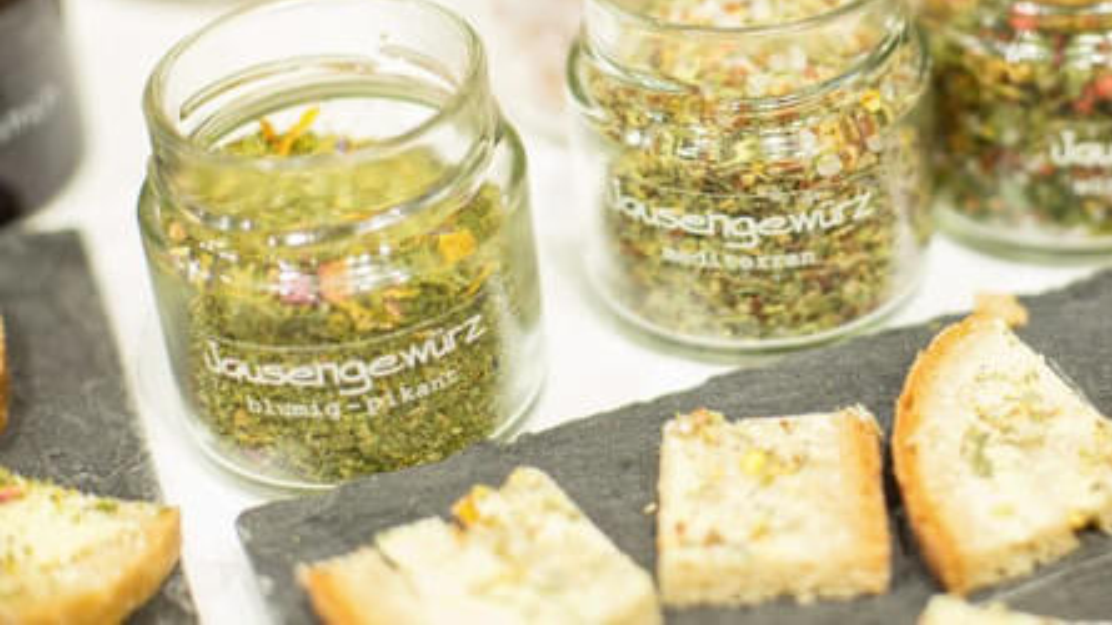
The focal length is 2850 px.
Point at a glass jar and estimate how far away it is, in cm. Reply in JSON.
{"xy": [341, 236], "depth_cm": 47.1}
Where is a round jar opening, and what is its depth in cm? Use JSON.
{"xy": [316, 91], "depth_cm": 52.1}
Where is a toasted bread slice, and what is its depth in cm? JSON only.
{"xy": [1008, 458], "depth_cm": 47.8}
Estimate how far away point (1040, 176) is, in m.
0.541
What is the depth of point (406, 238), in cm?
47.8
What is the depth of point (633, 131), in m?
0.507
